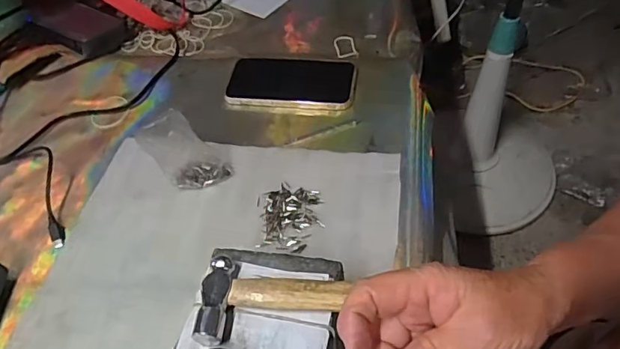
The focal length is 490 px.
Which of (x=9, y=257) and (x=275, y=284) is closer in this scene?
(x=275, y=284)

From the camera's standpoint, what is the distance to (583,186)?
103.6cm

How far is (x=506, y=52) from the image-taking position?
2.776 ft

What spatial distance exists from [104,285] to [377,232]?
24.5 centimetres

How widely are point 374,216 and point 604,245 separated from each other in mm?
202

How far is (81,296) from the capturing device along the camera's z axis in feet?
1.394

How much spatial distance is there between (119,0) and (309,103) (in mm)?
301

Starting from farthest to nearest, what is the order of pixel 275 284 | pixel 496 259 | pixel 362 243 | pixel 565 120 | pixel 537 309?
pixel 565 120 → pixel 496 259 → pixel 362 243 → pixel 275 284 → pixel 537 309

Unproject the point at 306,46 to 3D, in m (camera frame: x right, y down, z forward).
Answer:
(-0.004, -0.168, 0.644)

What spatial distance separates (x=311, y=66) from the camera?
22.83 inches

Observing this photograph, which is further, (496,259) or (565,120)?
(565,120)

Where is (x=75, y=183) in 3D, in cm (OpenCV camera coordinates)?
(-24.3, 0.9, 50.9)

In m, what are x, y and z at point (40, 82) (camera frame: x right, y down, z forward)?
(-0.336, -0.115, 0.613)

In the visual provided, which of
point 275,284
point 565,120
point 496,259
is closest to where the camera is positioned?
point 275,284

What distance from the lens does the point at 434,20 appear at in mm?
1173

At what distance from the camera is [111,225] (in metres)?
0.464

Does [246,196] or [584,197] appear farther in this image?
[584,197]

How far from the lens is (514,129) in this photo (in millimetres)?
1139

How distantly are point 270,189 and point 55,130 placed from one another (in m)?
0.264

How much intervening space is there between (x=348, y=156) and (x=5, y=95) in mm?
424

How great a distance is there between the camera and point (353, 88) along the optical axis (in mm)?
557

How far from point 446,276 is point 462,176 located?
807 mm

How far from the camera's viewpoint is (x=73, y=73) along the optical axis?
62.7cm
